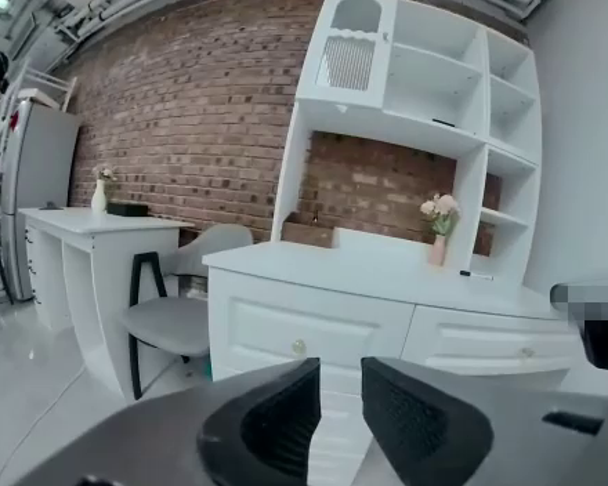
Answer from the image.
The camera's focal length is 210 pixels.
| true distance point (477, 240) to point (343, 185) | 73.6 centimetres |
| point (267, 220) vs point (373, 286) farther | Point (267, 220) |
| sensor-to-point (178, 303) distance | 83.8 centimetres |
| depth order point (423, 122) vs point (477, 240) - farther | Point (477, 240) |
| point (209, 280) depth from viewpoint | 38.8 centimetres |
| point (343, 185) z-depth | 96.8 centimetres |
